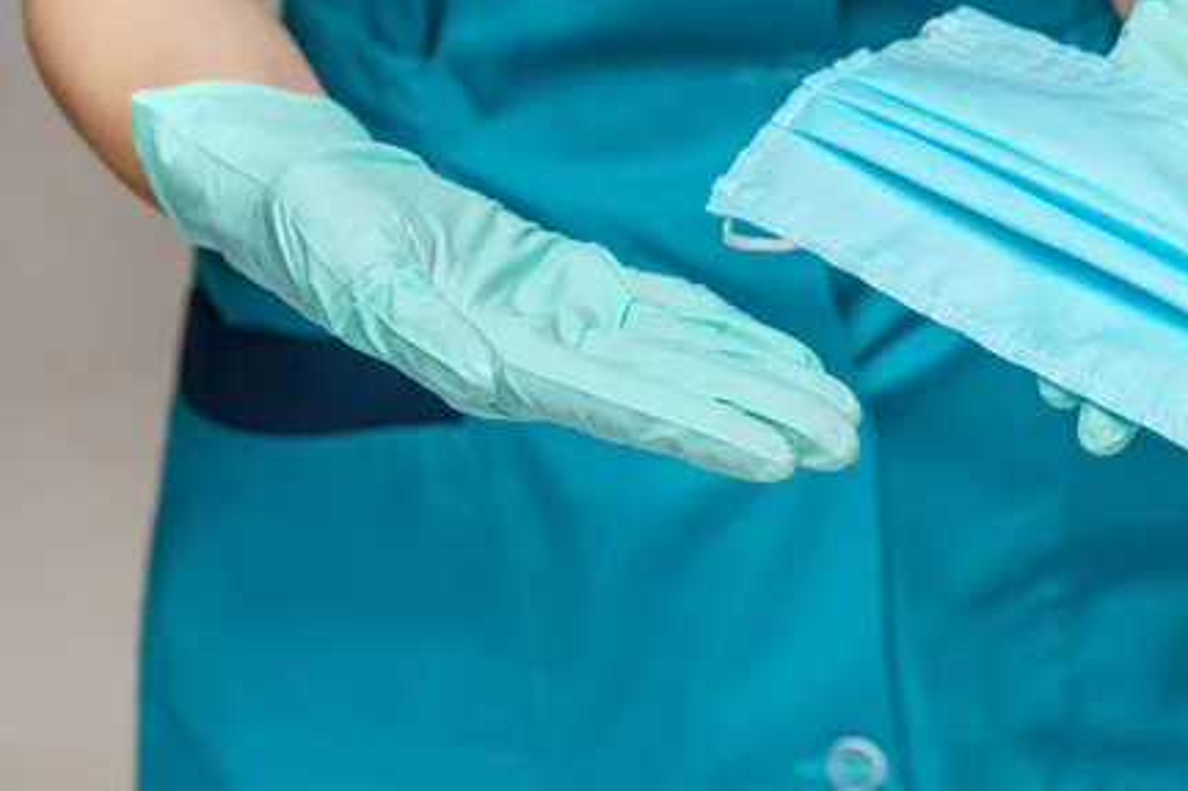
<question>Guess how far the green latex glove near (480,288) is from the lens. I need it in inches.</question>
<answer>About 28.8in</answer>
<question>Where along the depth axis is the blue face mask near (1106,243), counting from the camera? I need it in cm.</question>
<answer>About 74.4cm</answer>
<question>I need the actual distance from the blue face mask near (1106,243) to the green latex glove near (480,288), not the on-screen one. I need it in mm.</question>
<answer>About 140mm</answer>
